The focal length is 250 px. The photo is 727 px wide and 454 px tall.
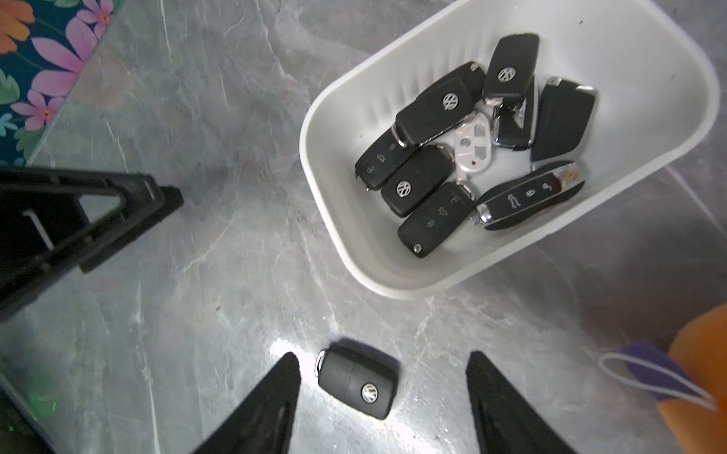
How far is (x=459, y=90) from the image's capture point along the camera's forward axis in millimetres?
212

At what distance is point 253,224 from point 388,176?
0.149 meters

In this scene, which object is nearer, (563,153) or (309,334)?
(563,153)

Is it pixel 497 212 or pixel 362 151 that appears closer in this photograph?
pixel 497 212

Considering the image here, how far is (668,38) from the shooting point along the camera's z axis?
0.155m

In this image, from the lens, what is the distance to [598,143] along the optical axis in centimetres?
20.9

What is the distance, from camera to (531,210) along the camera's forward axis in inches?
7.68

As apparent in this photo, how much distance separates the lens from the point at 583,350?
186 mm

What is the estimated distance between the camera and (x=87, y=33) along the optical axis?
39.6 cm

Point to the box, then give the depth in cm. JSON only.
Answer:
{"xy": [649, 59], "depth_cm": 16.6}

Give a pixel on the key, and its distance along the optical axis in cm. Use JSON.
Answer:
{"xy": [356, 385], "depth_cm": 19.8}

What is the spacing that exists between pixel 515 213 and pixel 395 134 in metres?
0.112

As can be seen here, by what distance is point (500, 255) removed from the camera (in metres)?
0.151

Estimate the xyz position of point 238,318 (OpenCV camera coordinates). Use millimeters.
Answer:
(-131, 88, 248)

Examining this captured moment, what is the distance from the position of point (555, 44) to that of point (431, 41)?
0.103m

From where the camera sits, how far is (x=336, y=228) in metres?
0.178

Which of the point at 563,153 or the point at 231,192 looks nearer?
the point at 563,153

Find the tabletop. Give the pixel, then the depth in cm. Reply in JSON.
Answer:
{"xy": [196, 275], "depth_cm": 26.8}

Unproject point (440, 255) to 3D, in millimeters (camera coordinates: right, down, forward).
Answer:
(58, 27, 217)

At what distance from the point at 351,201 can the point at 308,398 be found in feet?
0.541
